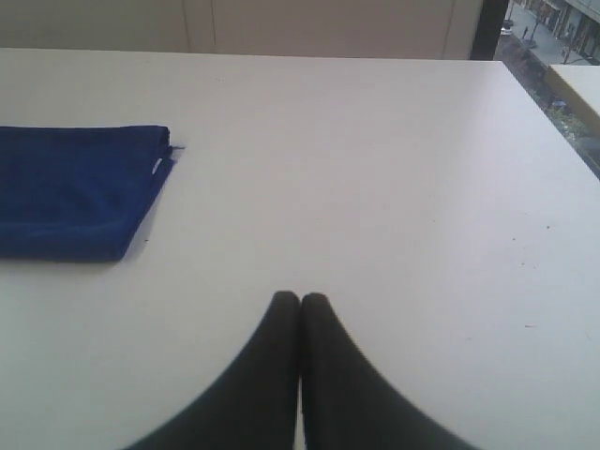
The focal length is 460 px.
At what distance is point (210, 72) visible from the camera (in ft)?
2.085

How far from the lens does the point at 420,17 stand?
36.16 inches

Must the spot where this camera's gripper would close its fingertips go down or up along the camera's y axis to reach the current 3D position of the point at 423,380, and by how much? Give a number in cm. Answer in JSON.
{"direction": "down", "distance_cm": 7.0}

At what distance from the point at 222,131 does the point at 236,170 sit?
79mm

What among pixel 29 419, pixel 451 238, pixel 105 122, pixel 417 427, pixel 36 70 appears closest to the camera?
pixel 417 427

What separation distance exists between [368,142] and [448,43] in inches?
23.02

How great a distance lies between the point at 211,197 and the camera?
413 millimetres

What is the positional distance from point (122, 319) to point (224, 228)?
0.352 feet

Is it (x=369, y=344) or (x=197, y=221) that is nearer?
(x=369, y=344)

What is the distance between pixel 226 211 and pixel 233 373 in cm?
32.3

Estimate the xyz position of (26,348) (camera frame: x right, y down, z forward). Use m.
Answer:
(-0.168, 0.088, 0.287)

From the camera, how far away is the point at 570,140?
509mm

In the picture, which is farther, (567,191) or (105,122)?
(105,122)

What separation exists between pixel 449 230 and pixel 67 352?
0.289 m

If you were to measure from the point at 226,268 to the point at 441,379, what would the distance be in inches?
6.46

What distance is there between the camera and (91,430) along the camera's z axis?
0.248 metres

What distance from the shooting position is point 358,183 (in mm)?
431

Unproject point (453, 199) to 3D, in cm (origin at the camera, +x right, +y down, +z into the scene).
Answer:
(13.8, -0.6, 41.3)

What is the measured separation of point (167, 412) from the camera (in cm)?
25.6

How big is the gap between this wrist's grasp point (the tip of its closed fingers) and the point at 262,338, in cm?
3.1

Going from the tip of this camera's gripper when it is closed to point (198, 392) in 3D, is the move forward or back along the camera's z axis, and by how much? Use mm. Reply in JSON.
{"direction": "forward", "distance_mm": 145}

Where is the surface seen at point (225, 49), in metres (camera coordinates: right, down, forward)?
(-0.148, -0.317, 0.937)

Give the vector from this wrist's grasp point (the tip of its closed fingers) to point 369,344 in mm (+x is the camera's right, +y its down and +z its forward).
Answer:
(45, 55, 170)

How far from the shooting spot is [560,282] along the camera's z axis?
334 mm

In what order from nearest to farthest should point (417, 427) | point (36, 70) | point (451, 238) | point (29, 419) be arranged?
point (417, 427) → point (29, 419) → point (451, 238) → point (36, 70)

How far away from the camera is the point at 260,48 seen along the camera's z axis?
3.077 feet

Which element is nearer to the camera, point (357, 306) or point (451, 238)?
point (357, 306)
